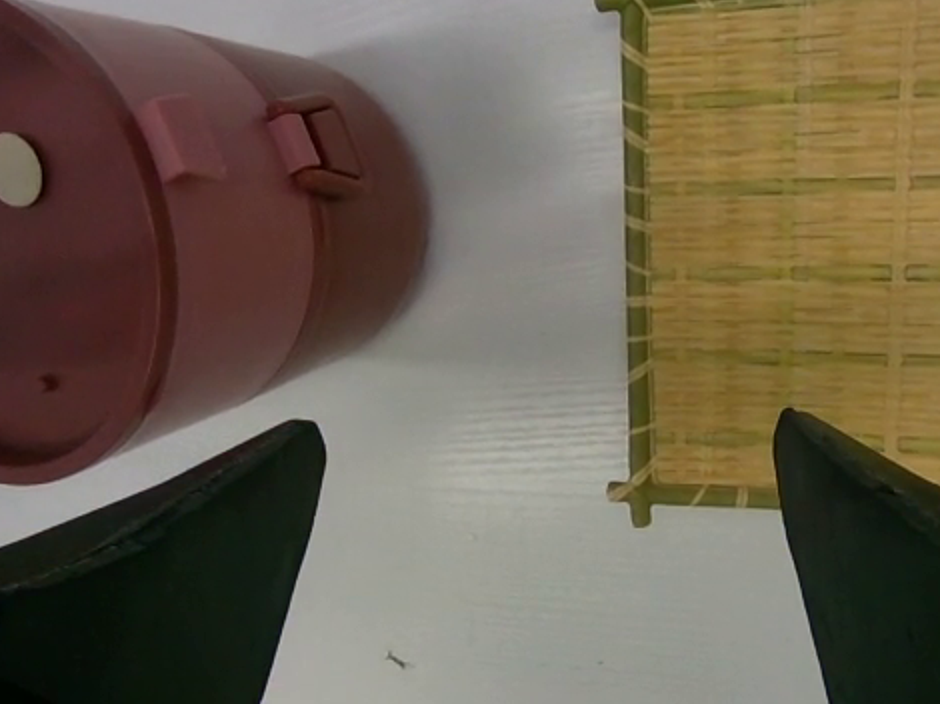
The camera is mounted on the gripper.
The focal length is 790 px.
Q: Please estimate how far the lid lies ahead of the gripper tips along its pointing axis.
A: roughly 8.1 cm
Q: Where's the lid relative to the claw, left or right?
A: left
